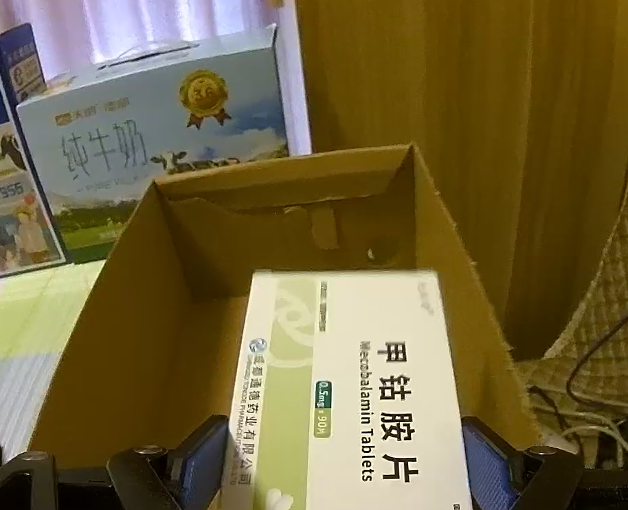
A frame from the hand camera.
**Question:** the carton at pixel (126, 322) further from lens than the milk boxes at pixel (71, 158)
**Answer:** No.

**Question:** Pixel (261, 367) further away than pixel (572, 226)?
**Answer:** No.

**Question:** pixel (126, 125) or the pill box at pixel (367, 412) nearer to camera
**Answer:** pill box at pixel (367, 412)

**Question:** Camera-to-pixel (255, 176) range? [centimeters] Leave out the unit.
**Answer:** 38.9

